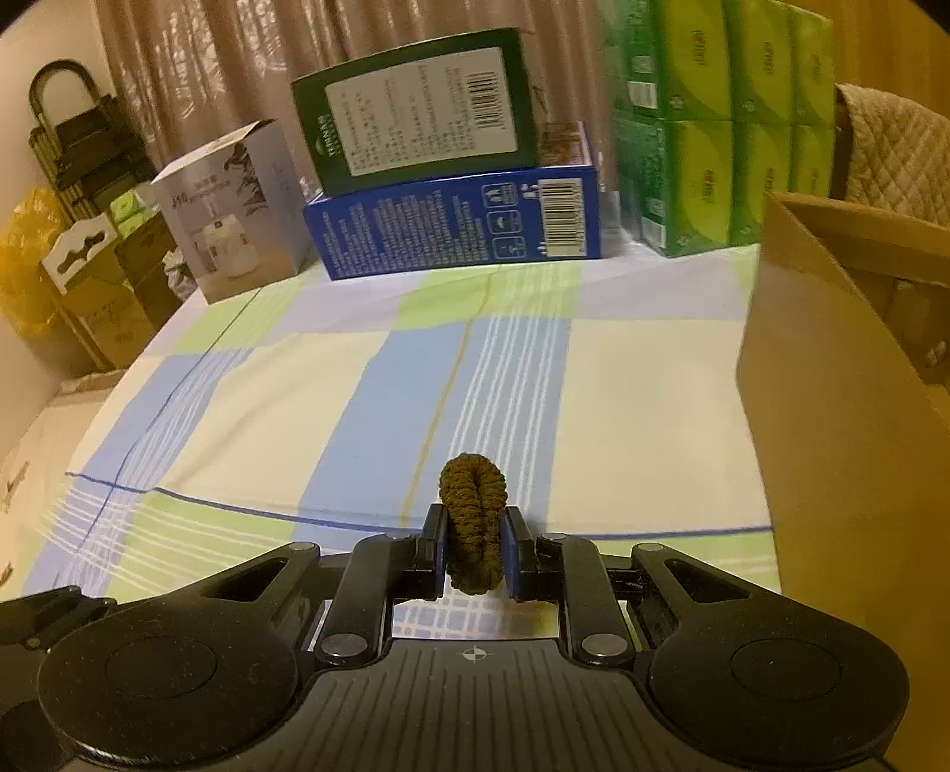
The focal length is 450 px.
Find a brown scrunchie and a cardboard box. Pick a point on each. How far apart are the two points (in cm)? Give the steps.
Brown scrunchie: pixel (473, 494), depth ~ 13.1 cm
Cardboard box: pixel (232, 196), depth ~ 38.5 cm
Difference in the image plane ~ 36.4 cm
Depth difference = 38.5 - 13.1 = 25.4 cm
Straight-line distance = sqrt(difference in the image plane**2 + depth difference**2) = sqrt(36.4**2 + 25.4**2) = 44.4 cm
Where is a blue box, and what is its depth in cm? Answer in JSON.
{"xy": [522, 215], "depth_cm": 35.6}
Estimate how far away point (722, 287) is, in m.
0.320
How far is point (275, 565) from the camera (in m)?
0.083
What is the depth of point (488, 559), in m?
0.126
